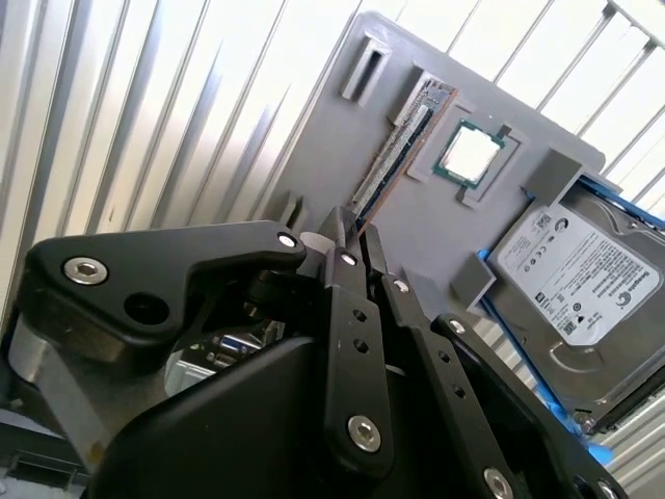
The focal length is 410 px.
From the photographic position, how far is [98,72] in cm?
25.3

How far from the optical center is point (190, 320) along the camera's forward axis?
0.089 meters

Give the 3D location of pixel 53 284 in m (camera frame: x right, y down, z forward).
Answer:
(-0.042, 0.005, 0.061)

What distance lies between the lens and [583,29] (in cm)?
25.7

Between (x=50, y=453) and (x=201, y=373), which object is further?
(x=201, y=373)

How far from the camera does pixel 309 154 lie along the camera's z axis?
0.280 metres

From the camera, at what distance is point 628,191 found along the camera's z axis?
12.34 inches

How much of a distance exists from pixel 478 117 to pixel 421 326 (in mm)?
214

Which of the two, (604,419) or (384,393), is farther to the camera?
(604,419)

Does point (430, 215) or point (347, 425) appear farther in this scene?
point (430, 215)

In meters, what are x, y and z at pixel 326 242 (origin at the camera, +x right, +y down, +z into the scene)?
(-0.001, -0.002, 0.135)

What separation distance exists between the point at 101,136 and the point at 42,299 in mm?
251

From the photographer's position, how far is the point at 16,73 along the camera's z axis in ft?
0.824

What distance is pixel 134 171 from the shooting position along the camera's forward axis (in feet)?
0.930

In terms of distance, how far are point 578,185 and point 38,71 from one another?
349 millimetres

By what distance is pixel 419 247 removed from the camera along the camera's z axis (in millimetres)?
319

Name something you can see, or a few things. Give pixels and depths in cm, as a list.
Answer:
- ram (400, 145): 14.0 cm
- square CPU chip (468, 157): 27.4 cm

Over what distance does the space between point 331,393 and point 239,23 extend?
0.244 meters
